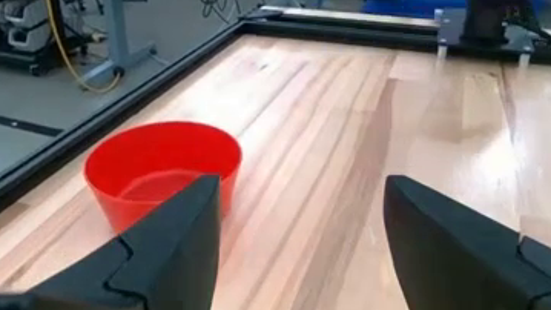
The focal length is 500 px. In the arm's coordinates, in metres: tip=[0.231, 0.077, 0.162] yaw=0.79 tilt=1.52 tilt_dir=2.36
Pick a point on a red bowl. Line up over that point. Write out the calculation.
Red bowl: pixel (161, 172)
Spot straight below the gripper: below the image
Gap right in the image ≈ -0.096 m
Gap up in the image ≈ 0.287 m
Image right, in the arm's axes = (cos(yaw), sin(yaw)) = (cos(0.79), sin(0.79)) = (0.704, 0.710)
Image up, in the arm's axes = (-sin(yaw), cos(yaw)) = (-0.710, 0.704)
Move = gap right × image right + gap up × image up = -0.096 × (0.704, 0.710) + 0.287 × (-0.710, 0.704) = (-0.271, 0.134) m
Goal = tip + move = (0.231, 0.077) + (-0.271, 0.134) = (-0.040, 0.211) m
Distance to move = √((-0.271)² + 0.134²) = 0.302 m
Lined up before the move (within 0.02 m)? 0.302 ≥ 0.02, so no
